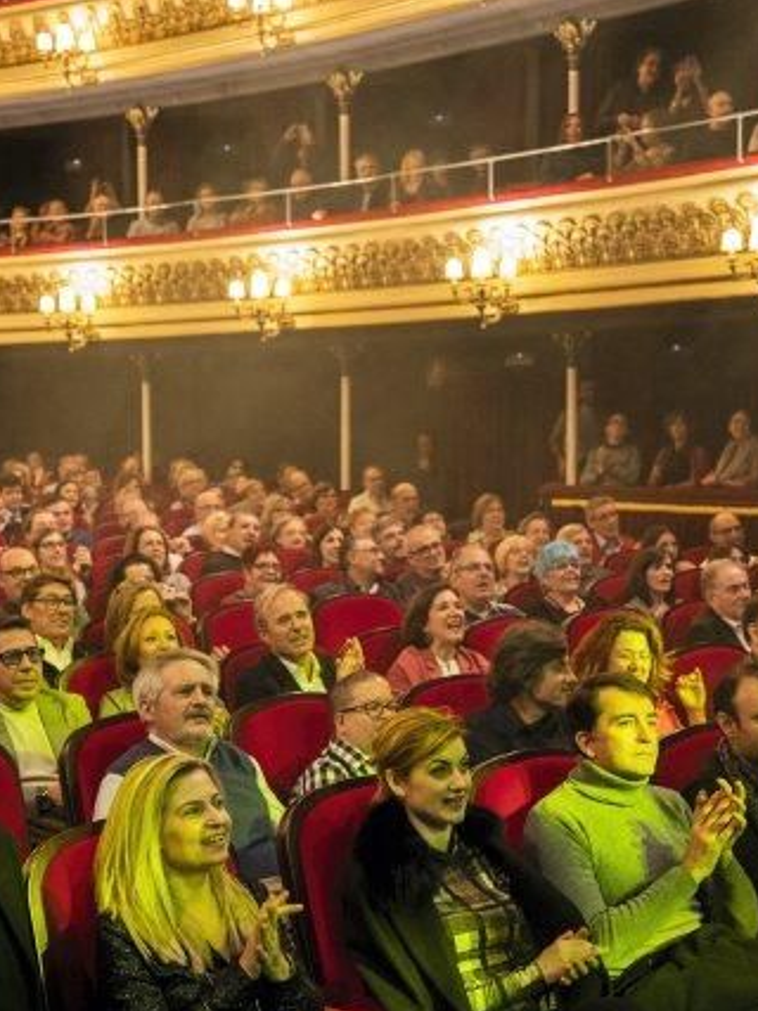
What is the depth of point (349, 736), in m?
4.09
